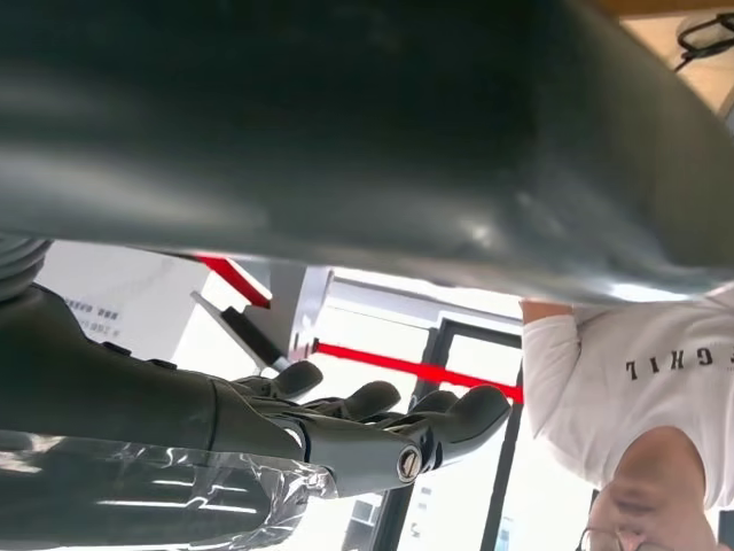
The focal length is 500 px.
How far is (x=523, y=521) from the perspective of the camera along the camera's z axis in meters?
3.305

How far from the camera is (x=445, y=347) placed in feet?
12.964

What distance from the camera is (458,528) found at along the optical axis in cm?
335.8

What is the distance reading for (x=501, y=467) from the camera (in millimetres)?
3457

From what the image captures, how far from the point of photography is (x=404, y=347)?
4040 mm

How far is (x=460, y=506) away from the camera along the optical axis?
11.199 feet

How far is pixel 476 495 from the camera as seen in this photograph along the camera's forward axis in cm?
342.0

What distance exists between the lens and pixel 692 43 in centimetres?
41.6

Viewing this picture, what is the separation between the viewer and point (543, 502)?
3.328 m
